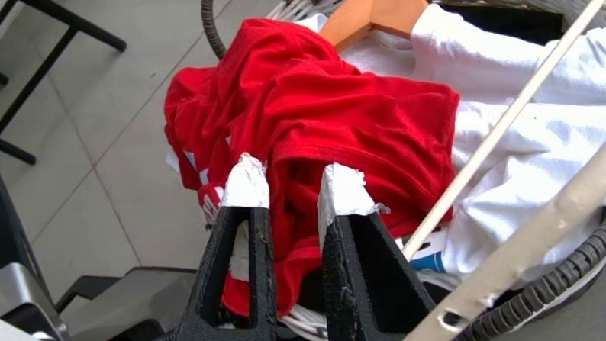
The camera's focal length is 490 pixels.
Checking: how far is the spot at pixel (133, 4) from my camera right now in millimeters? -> In this image, the depth of the spot at pixel (133, 4) is roughly 1218 mm.
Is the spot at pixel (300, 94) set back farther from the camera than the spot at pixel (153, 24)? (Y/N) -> N
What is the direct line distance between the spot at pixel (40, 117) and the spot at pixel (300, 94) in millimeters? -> distance from the spot at pixel (40, 117) to the spot at pixel (300, 94) is roughly 1187 mm
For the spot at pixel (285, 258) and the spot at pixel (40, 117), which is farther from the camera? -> As for the spot at pixel (285, 258) and the spot at pixel (40, 117), the farther away is the spot at pixel (40, 117).
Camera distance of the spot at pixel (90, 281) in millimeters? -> Judging by eye, the spot at pixel (90, 281) is 710 mm from the camera.
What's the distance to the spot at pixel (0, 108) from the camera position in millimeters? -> The distance from the camera to the spot at pixel (0, 108) comes out to 1417 mm.
